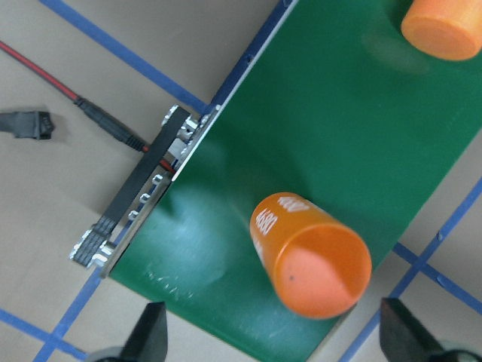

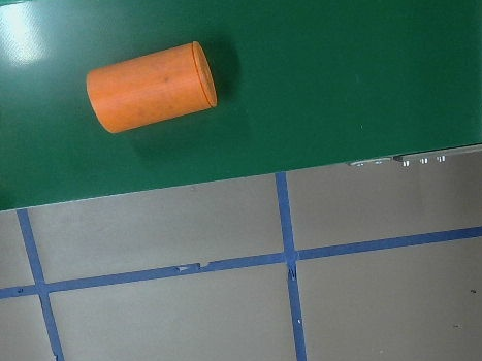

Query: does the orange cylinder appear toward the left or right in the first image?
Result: Right.
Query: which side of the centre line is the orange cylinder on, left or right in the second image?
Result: Left.
